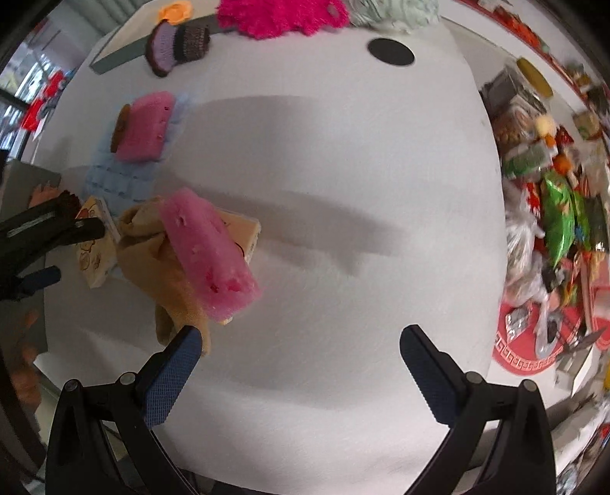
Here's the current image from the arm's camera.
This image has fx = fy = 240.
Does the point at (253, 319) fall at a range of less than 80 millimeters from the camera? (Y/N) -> N.
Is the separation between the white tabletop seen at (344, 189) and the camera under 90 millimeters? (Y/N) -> N.
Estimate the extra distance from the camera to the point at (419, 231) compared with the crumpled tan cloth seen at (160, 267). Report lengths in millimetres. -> 45 millimeters.
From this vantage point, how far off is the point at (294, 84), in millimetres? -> 184 millimeters.
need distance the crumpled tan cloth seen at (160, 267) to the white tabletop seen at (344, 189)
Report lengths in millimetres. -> 140 millimeters.
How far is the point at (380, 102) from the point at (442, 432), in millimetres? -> 330 millimeters.
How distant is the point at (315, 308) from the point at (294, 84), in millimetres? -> 199 millimeters.
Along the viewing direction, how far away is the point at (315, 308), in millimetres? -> 169 millimeters.
